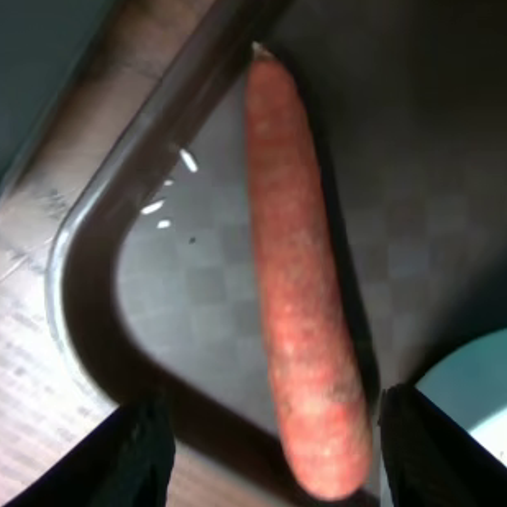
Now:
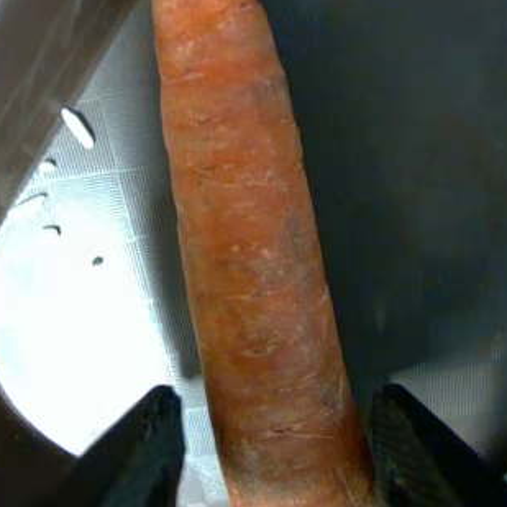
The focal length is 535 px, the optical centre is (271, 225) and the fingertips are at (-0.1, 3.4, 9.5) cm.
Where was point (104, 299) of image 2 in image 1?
[193, 263]
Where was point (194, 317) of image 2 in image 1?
[256, 270]
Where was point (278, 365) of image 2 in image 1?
[306, 295]
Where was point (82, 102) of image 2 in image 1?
[191, 147]
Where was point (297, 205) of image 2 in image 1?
[319, 209]
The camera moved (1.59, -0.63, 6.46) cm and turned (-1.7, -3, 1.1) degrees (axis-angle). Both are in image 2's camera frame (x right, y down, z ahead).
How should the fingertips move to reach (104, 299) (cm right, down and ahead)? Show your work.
Same point in image 1: (193, 263)
Lens distortion: small
With the camera's turn undone = (193, 263) rotated by (1.7, 3, -1.1) degrees = (222, 248)
Parallax in x = 222 - 104 = 118 px
Pixels from centre = 222 - 271 = -49 px
Depth = (focal length * move right - pixels from centre * move ahead) / parallax = (535 * 1.59 - (-49) * 6.46) / 118 = (850.65 - (-316.54)) / 118 = 1167.19 / 118 = 9.9 cm
Right of the camera = (x - centre x) * depth / focal length = (104 - 271) * 9.9 / 535 = -3.1 cm
Down from the camera = (y - centre y) * depth / focal length = (299 - 225) * 9.9 / 535 = 1.4 cm
From the fingertips = (right, down, depth) - fingertips = (-3.1, 1.4, 9.9) - (-0.1, 3.4, 9.5) = (-3.0, -2.0, 0.4) cm
If I closed now, would that point be between the fingertips? maybe
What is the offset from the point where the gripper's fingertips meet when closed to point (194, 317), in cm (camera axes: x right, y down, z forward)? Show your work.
Same point in image 1: (256, 270)
Lens distortion: small
With the camera's turn undone = (256, 270) rotated by (1.7, 3, -1.1) degrees = (285, 254)
Parallax in x = 285 - 194 = 91 px
Pixels from centre = 285 - 271 = 14 px
Depth = (focal length * move right - pixels from centre * move ahead) / parallax = (535 * 1.59 - 14 * 6.46) / 91 = (850.65 - 90.44) / 91 = 760.21 / 91 = 8.4 cm
Right of the camera = (x - centre x) * depth / focal length = (194 - 271) * 8.4 / 535 = -1.2 cm
Down from the camera = (y - centre y) * depth / focal length = (317 - 225) * 8.4 / 535 = 1.4 cm
From the fingertips = (right, down, depth) - fingertips = (-1.2, 1.4, 8.4) - (-0.1, 3.4, 9.5) = (-1.1, -2.0, -1.1) cm
If I closed now, would that point be between the fingertips? no
